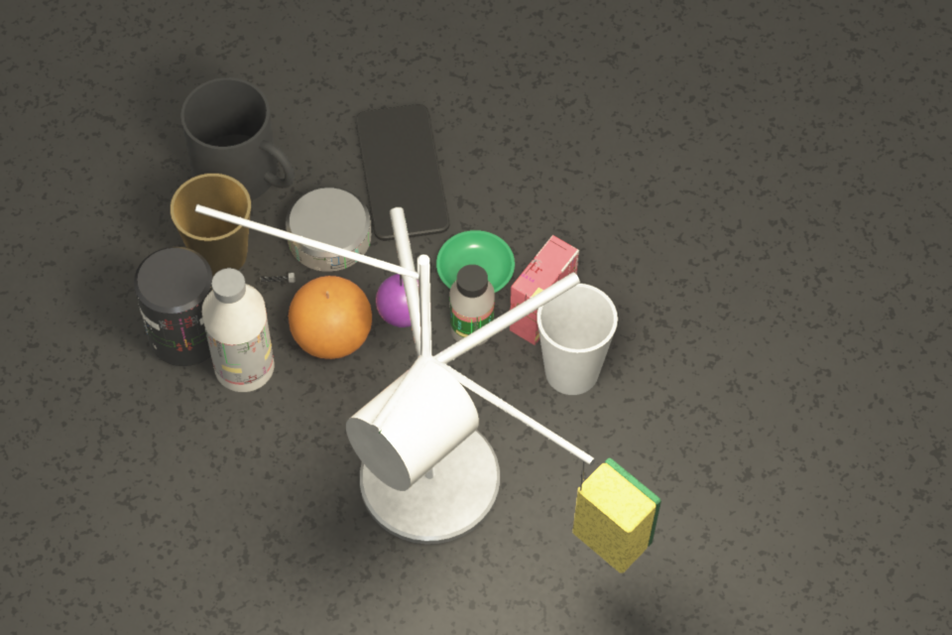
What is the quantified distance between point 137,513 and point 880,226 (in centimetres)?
80.3

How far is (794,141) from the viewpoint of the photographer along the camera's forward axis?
6.946ft

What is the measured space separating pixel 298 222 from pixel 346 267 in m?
0.066

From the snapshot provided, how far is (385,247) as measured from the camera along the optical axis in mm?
2047

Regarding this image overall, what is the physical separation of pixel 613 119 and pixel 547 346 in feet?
1.144

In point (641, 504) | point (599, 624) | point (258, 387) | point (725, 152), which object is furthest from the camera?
point (725, 152)

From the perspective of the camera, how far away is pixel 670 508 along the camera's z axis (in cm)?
190.2

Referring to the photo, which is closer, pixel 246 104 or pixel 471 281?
pixel 471 281

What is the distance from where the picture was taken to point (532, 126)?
2.125 metres

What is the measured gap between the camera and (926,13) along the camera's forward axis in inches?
86.81

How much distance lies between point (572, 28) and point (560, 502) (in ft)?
1.866

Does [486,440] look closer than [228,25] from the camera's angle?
Yes

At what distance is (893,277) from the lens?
2033 millimetres

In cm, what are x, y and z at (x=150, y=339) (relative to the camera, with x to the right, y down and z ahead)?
(-31.7, 2.2, 195.8)

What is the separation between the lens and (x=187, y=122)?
203.4 centimetres

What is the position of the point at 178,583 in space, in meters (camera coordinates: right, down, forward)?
(-0.275, 0.246, 1.860)

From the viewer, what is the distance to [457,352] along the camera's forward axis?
1720mm
